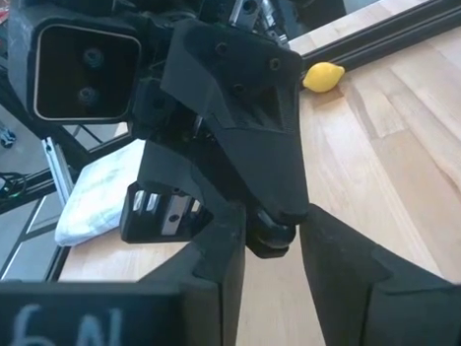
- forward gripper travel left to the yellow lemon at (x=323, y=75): 0.385 meters.
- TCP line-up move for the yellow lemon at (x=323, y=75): 0.101 meters to the right and 0.019 meters up.
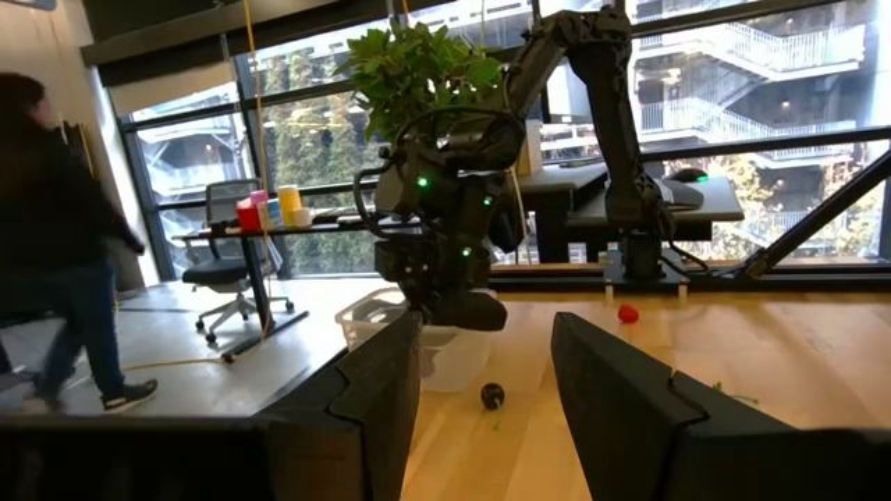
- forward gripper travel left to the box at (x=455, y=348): 0.339 meters.
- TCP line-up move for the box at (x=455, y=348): 0.005 meters to the left and 0.213 meters down.
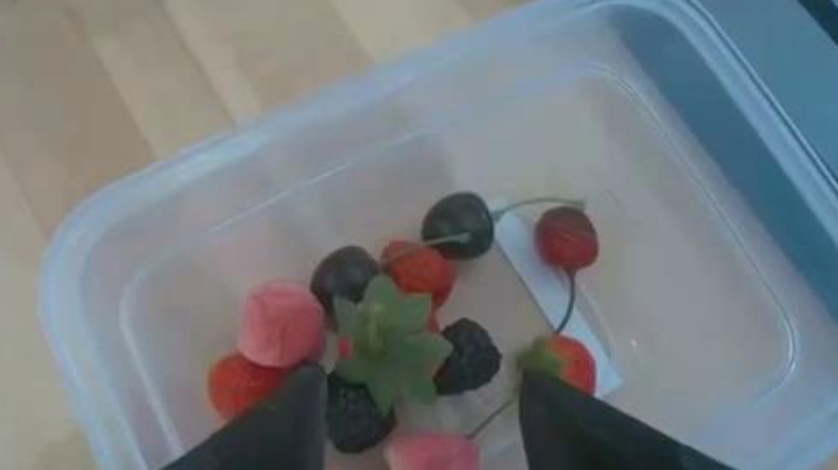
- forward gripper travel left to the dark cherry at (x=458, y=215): 0.096 meters.
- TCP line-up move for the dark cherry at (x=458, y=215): 0.017 meters to the right and 0.017 meters up.
